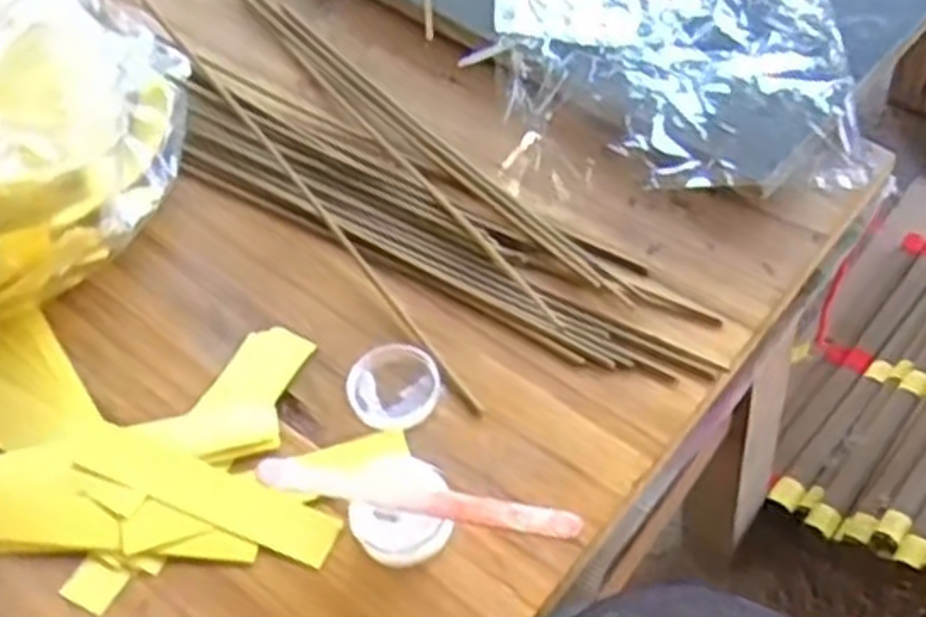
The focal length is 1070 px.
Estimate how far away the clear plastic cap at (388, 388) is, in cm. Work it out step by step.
Edge pixels: (344, 387), (443, 387)
Actual size ≈ 4.1 cm
Size in the image = 443 - 344 = 99 px
Distance = focal length * actual size / size in the image = 1070 * 4.1 / 99 = 44.3 cm
